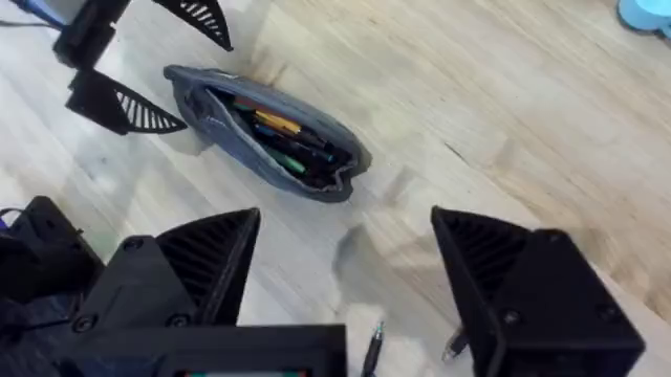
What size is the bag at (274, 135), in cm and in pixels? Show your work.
Real span: about 22.2 cm
Edge pixels: (165, 75), (350, 177)
Span in the image = sqrt((350 - 165)^2 + (177 - 75)^2) = 211 px
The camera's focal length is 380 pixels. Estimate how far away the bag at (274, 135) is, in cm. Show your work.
Distance from the camera = focal length * real span / span in the image = 380 * 22.2 / 211 = 40.0 cm
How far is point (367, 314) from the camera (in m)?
0.40
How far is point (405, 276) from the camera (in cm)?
39.6
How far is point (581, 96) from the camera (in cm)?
38.0
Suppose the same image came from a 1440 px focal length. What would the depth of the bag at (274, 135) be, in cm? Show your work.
Distance from the camera = focal length * real span / span in the image = 1440 * 22.2 / 211 = 151.5 cm
